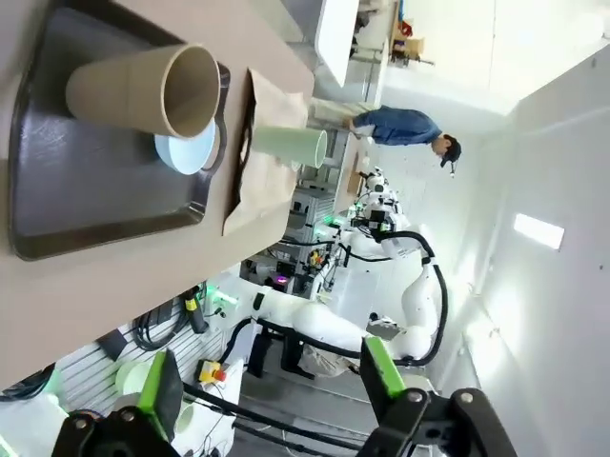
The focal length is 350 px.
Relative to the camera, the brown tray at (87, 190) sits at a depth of 0.37 metres.
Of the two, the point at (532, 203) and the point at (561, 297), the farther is the point at (532, 203).
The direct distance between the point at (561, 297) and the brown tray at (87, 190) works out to 2.91 metres.
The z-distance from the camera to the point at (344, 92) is 3.74 metres.
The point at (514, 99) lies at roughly 3.21 metres from the camera.
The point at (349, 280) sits 2.73 metres from the camera.
